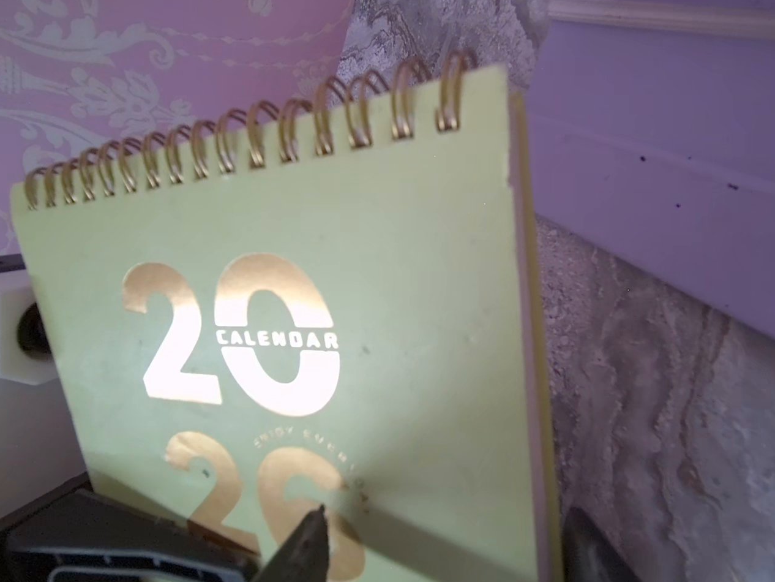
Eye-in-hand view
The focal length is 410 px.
In this camera frame, the fingers aim at the spiral binding once they move up.
The forward distance from the fingertips along the gripper's pointing direction to the spiral binding is 4.4 cm.
To line up with the spiral binding, the gripper must shift left.
